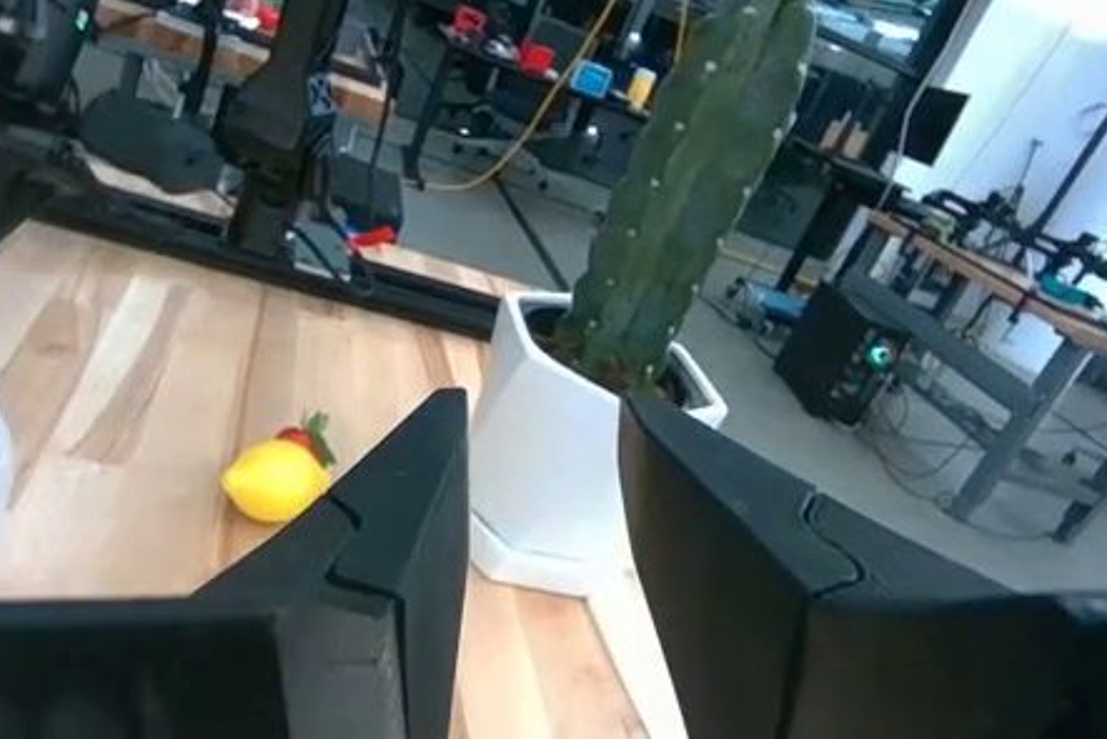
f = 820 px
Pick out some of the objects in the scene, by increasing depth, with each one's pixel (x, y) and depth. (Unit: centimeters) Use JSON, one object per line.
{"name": "yellow lemon", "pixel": [274, 482], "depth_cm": 43.0}
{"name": "white plant pot", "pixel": [547, 507], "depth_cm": 45.9}
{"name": "red strawberry", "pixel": [311, 429], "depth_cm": 48.6}
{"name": "black computer tower", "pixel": [837, 356], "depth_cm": 347.5}
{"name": "black monitor", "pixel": [937, 111], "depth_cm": 409.5}
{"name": "black monitor", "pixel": [564, 38], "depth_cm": 457.3}
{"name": "office chair", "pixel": [512, 101], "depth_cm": 459.7}

